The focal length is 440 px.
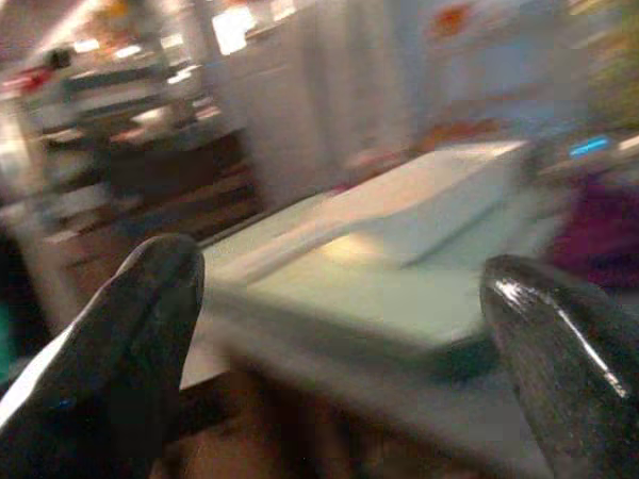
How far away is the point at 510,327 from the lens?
8.7 centimetres

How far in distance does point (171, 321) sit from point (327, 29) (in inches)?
37.51

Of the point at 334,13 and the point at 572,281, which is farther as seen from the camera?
the point at 334,13

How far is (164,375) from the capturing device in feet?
0.24

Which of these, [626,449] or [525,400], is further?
[525,400]

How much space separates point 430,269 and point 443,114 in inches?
22.30

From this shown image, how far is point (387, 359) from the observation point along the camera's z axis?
0.848 feet

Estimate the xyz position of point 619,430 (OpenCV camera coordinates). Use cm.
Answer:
(4.2, 2.7, 6.0)

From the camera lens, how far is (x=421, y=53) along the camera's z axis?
81.2 cm

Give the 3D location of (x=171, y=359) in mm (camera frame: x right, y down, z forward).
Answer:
(-26, 21, 77)

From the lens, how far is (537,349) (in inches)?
3.04

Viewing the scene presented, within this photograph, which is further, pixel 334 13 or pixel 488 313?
pixel 334 13

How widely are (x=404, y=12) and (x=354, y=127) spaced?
247mm

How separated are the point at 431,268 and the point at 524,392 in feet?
0.85

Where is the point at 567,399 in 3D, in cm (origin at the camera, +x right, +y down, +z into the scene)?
(4.0, 2.6, 6.9)

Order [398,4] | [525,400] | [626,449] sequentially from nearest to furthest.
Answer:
[626,449] < [525,400] < [398,4]

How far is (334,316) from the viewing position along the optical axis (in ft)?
1.00

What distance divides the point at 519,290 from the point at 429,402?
0.579 ft

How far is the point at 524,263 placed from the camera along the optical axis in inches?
3.55

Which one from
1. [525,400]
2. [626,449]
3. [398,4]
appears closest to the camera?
[626,449]

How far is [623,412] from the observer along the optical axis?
59 mm

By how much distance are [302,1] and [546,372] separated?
1018 millimetres

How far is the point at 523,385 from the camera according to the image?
0.268ft
